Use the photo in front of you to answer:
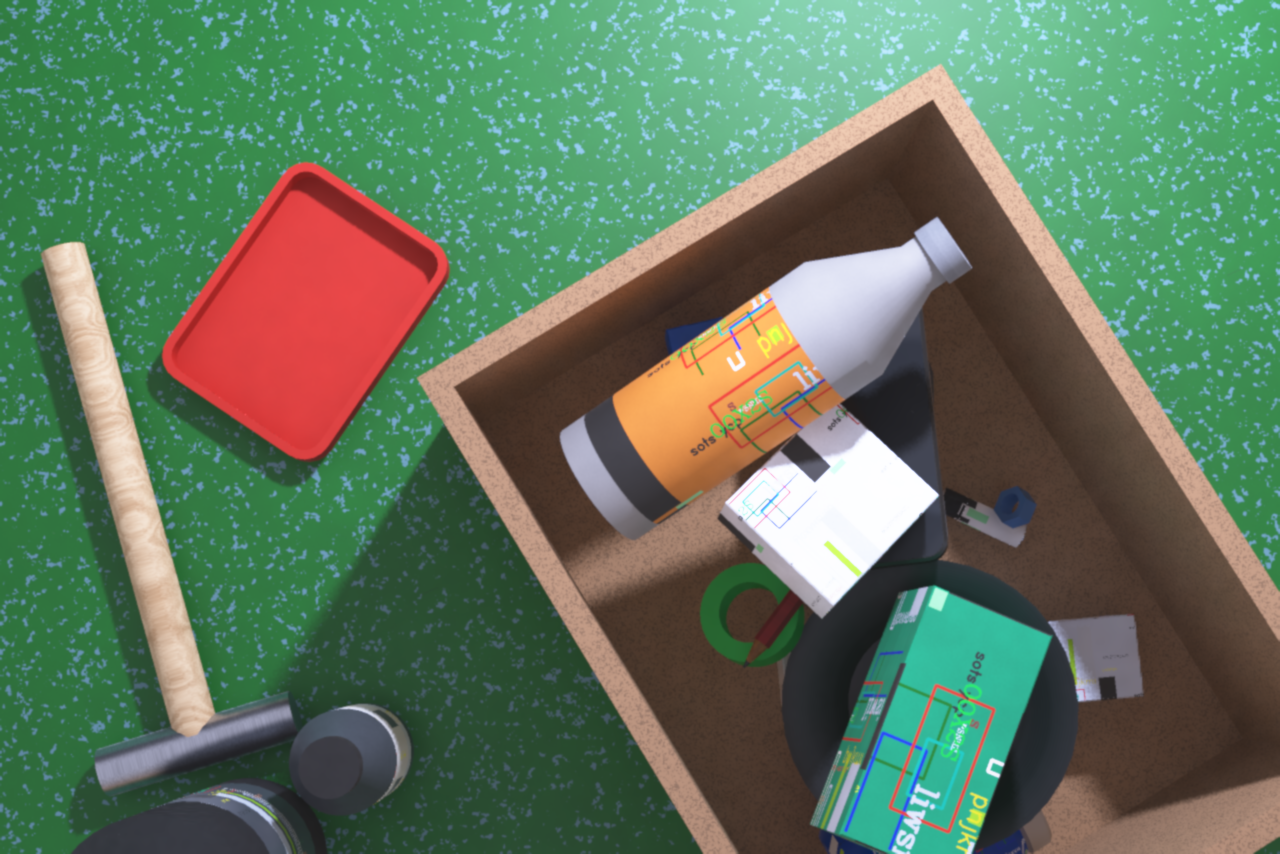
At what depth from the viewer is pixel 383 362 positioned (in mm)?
1102

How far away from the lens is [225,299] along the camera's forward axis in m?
1.119

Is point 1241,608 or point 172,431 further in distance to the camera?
point 172,431

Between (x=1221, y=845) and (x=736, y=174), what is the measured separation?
45.7cm

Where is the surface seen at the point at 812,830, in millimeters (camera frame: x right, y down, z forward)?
(96, 224, 1089)

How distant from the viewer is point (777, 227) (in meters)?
1.064

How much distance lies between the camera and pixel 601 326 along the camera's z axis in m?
1.035

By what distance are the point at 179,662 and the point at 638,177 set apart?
376mm

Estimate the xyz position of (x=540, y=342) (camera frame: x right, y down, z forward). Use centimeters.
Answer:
(-4.9, -4.2, 97.1)

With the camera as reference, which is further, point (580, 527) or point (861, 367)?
point (580, 527)

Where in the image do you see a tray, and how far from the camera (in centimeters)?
(306,312), 111.8 centimeters

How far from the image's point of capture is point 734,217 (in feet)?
3.136

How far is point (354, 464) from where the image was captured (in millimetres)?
1112

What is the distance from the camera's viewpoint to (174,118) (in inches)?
44.60

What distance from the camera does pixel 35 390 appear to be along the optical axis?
1.115 meters

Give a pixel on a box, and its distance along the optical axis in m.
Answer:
(826,507), 0.958 m

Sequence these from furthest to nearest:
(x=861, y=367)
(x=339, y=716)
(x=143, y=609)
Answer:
(x=143, y=609), (x=339, y=716), (x=861, y=367)

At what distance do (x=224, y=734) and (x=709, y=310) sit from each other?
359mm

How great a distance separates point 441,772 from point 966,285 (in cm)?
40.1
